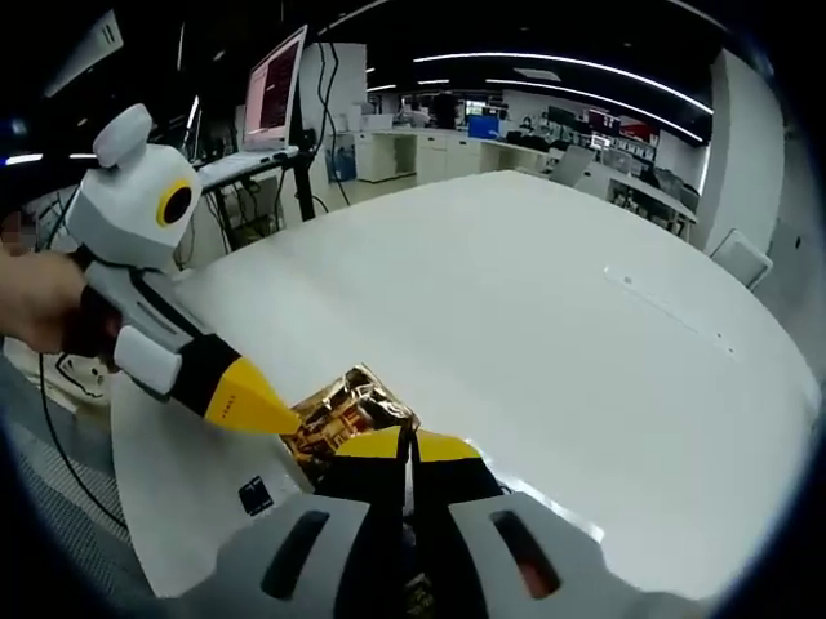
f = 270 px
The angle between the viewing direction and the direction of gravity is 50°.
